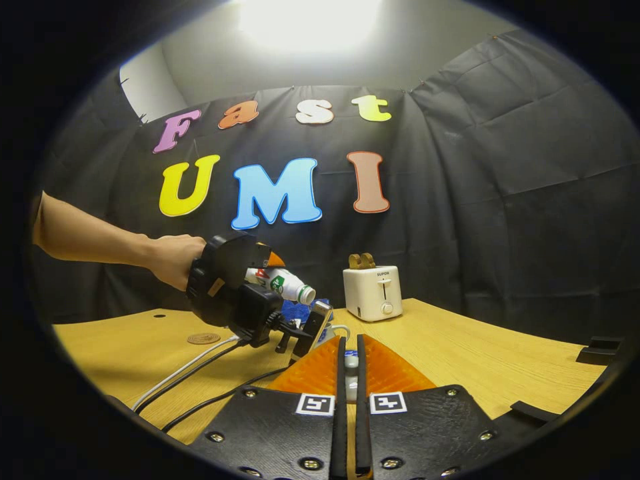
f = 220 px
<question>Give the depth of the white toaster at (371, 293) relative to the camera. Answer in cm. Digits only.</question>
<answer>52.5</answer>
<question>Which is nearer to the camera, would you say: the table at (489, 360) or the coaster at (204, 339)?</question>
<answer>table</answer>
<question>depth from camera for the point at (196, 214)
Answer in cm. Digits only.</question>
<answer>78.1</answer>
<question>Is the point at (472, 108) nearer to the camera than the point at (413, 327), or the other way round?</question>
<answer>point at (413, 327)</answer>
<question>Range to the point at (217, 234)? Answer in cm. Digits only.</question>
<answer>77.4</answer>
